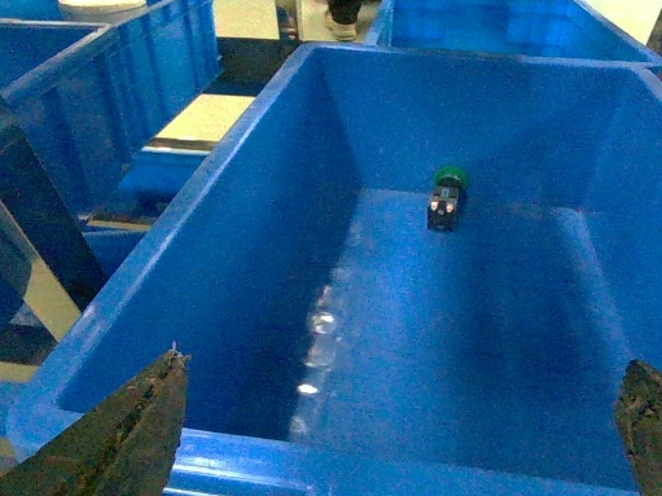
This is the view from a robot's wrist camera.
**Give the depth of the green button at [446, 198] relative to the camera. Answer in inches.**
22.2 in from the camera.

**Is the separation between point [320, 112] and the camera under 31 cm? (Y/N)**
N

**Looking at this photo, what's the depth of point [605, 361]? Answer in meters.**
Depth: 0.430 m.

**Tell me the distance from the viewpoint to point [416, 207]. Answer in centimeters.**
Maybe 61.3 cm.

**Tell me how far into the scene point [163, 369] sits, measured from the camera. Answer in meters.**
I'd say 0.091 m.

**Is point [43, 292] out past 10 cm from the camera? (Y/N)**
Y

